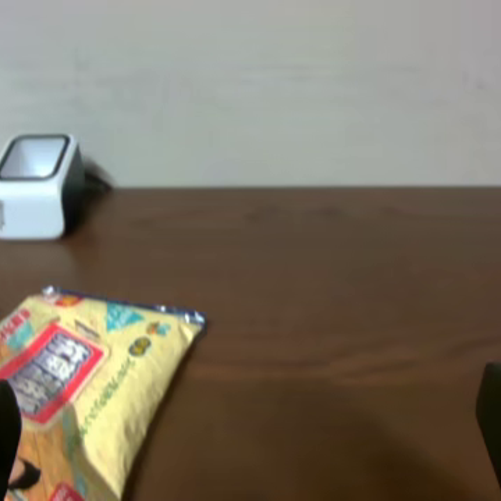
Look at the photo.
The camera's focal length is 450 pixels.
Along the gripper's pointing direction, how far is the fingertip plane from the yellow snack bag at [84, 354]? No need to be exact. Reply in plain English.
The along-axis distance from the fingertips to the yellow snack bag at [84, 354] works out to 164mm.
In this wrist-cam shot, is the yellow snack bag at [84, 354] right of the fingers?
no
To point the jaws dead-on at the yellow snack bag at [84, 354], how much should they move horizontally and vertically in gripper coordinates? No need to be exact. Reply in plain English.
The in-plane displacement from the gripper axis to the yellow snack bag at [84, 354] amounts to 100mm to the left and 112mm down.
